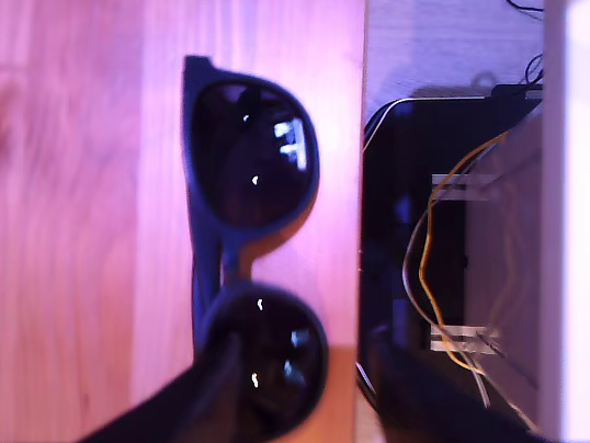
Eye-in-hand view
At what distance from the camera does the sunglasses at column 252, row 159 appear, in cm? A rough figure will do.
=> 18 centimetres
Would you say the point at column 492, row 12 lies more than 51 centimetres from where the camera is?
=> yes
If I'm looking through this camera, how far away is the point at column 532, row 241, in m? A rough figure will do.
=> 0.57 metres
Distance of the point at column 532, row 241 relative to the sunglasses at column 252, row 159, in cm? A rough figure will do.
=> 48 centimetres
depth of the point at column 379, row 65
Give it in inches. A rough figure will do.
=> 38 inches
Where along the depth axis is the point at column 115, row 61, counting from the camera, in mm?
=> 197 millimetres
